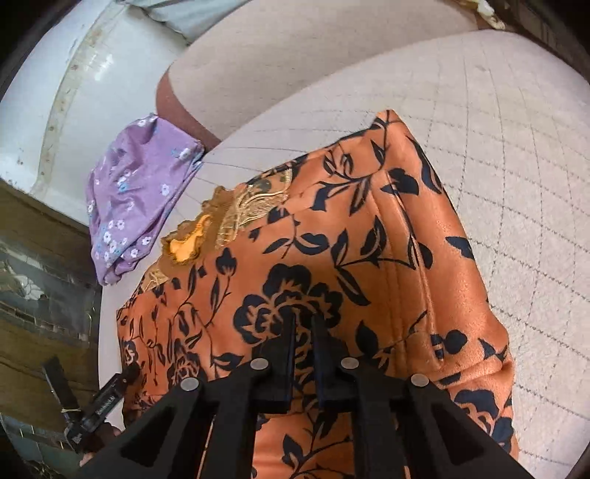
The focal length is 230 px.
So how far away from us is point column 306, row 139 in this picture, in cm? 21.7 cm
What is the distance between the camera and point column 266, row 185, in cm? 19.4 cm
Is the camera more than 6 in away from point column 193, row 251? yes
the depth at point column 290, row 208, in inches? 6.3 in
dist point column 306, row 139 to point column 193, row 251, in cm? 17.1 cm
